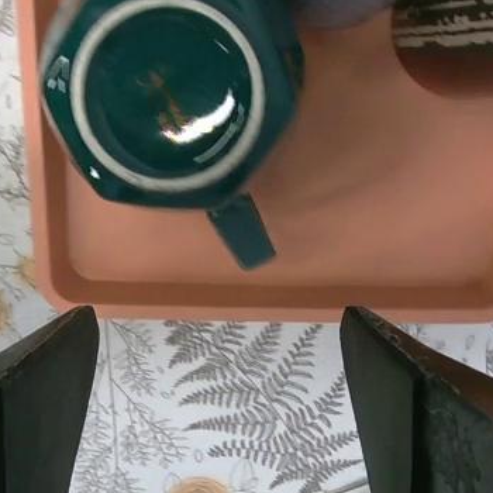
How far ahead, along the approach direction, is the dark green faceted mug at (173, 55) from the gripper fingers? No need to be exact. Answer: Approx. 4 centimeters
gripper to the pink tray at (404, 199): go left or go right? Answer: Right
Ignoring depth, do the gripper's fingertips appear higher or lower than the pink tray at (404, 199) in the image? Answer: Lower
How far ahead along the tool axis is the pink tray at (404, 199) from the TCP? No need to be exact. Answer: Approx. 10 centimeters
